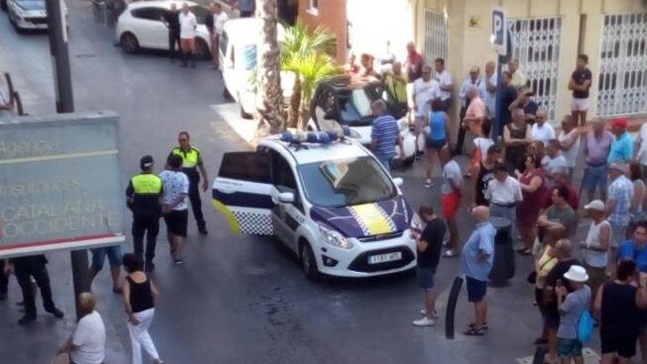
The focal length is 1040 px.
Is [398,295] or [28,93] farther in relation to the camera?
[28,93]

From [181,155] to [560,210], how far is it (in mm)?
5651

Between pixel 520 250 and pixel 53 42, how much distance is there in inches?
292

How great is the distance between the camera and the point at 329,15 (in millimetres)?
27305

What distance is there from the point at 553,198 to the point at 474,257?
5.32ft

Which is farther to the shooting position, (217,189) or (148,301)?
(217,189)

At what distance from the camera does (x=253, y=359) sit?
38.3 ft

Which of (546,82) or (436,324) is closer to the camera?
(436,324)

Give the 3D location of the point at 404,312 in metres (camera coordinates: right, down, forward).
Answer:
(1.00, 1.61, 12.78)

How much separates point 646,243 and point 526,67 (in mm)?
9414

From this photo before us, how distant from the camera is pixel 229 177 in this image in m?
14.9

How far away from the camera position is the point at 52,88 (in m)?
26.3

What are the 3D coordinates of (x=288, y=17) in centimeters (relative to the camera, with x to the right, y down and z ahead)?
(-110, -511, 3243)

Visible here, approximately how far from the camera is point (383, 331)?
1227 cm

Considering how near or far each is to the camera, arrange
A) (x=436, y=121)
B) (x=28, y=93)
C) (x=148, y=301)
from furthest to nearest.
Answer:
(x=28, y=93) > (x=436, y=121) > (x=148, y=301)

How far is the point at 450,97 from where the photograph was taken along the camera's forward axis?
19714mm

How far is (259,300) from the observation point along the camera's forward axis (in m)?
13.3

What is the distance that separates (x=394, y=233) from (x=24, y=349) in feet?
15.7

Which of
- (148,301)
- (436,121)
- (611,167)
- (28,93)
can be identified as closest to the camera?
(148,301)

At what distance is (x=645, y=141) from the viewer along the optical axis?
1547 centimetres

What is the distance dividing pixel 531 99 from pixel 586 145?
274 centimetres

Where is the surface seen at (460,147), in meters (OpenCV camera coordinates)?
(2.60, -0.65, 19.61)

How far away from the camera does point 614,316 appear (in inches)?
392
